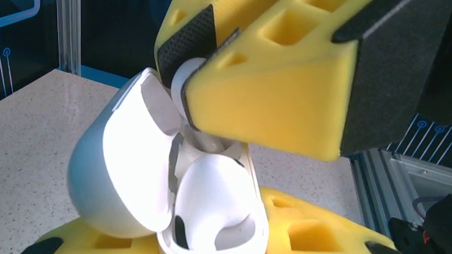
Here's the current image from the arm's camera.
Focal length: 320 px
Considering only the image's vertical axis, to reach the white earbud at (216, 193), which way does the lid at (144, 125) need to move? down
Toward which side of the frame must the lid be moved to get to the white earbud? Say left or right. right
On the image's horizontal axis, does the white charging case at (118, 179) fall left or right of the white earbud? left
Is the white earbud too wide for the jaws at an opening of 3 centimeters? no
